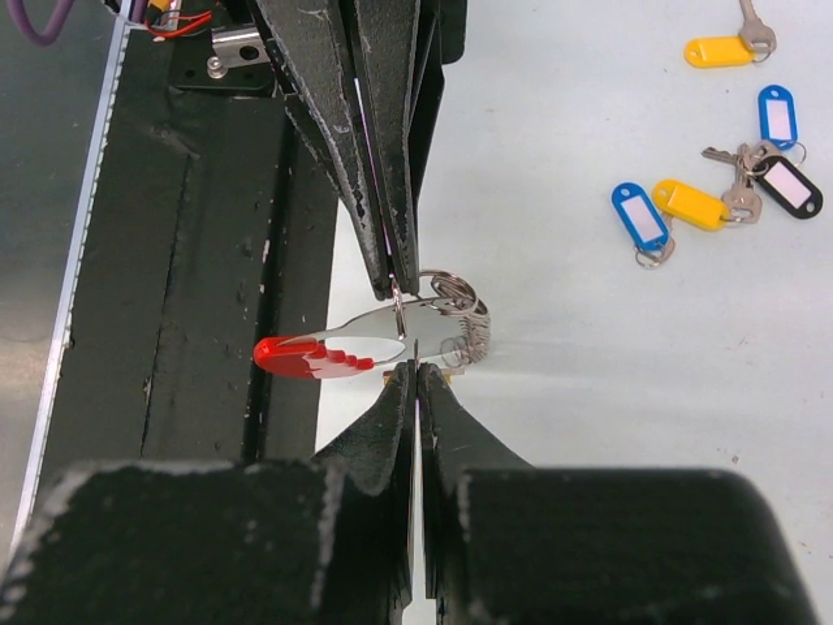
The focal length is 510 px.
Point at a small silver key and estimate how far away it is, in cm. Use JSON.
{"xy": [759, 38], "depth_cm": 34.4}
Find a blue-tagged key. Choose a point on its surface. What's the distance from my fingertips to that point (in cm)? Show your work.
Where the fingertips would meet: pixel (417, 373), depth: about 14.9 cm
Blue-tagged key: pixel (776, 104), depth: about 33.5 cm
Forward = object depth - fingertip depth = 33.5 - 14.9 = 18.6 cm
Right of the fingertips: about 23.7 cm
Down from the fingertips: about -15.7 cm
Straight-line distance = sqrt(forward^2 + right^2 + down^2) = sqrt(18.6^2 + 23.7^2 + (-15.7)^2) = 34.0 cm
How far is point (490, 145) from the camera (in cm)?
33.7
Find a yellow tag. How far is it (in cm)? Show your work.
Location: (710, 51)
Edges: (685, 54), (748, 50)
Apparent size = sqrt((748 - 685)^2 + (54 - 50)^2) = 63 px
Physical size: about 4.2 cm
Depth = focal length * physical size / apparent size = 510 * 4.2 / 63 = 34.0 cm
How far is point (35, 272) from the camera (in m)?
0.322
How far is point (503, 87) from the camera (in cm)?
34.5
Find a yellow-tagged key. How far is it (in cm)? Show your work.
Location: (674, 198)
Edges: (653, 189), (725, 220)
Apparent size = sqrt((725 - 653)^2 + (220 - 189)^2) = 78 px
Physical size: about 4.8 cm
Depth = focal length * physical size / apparent size = 510 * 4.8 / 78 = 31.4 cm
